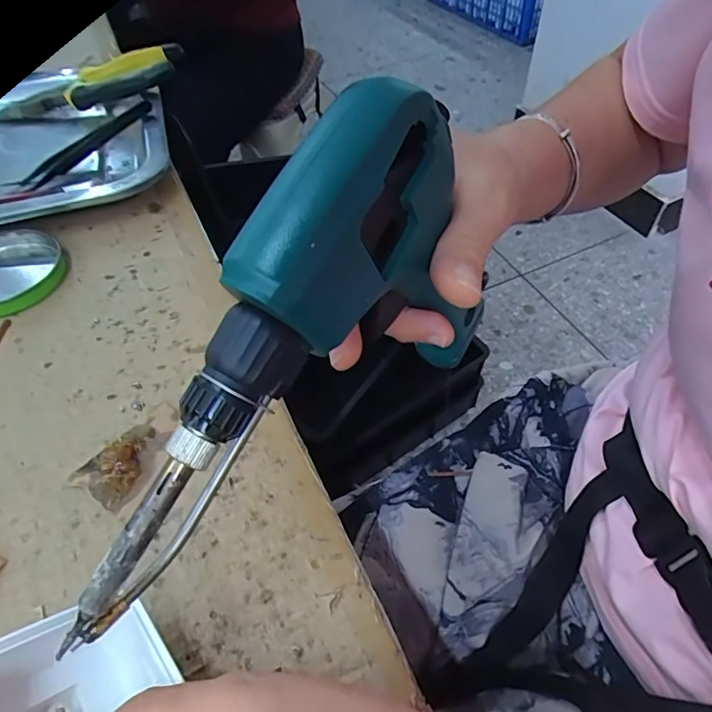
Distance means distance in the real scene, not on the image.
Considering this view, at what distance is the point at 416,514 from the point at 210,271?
8.86 inches

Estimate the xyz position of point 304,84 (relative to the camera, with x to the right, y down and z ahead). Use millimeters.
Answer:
(-123, -640, 1201)

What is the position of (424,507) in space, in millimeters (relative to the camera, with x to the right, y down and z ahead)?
(51, 113, 379)

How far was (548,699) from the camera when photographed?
0.33m

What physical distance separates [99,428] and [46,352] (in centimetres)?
6.2

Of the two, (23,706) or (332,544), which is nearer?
(23,706)

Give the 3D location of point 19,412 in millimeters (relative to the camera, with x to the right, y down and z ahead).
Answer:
(-158, 27, 239)

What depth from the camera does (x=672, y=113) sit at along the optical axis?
0.27m

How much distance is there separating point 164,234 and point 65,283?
6.4cm

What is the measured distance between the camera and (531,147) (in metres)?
0.25

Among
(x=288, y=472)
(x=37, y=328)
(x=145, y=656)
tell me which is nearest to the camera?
(x=145, y=656)

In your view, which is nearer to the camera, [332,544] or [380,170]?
[380,170]

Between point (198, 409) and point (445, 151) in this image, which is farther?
point (445, 151)

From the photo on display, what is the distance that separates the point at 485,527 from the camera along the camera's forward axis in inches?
13.94

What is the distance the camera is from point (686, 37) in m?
0.25

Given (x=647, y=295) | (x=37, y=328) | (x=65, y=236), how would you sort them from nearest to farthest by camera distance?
(x=37, y=328)
(x=65, y=236)
(x=647, y=295)

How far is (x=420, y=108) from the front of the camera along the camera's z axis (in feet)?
0.49

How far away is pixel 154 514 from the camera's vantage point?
13.5 cm

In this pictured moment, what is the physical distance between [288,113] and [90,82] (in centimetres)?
83.8

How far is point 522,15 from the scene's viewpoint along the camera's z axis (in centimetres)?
240.1

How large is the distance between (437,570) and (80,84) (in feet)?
1.53

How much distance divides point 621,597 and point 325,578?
0.19 metres

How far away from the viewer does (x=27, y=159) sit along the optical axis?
0.44 meters
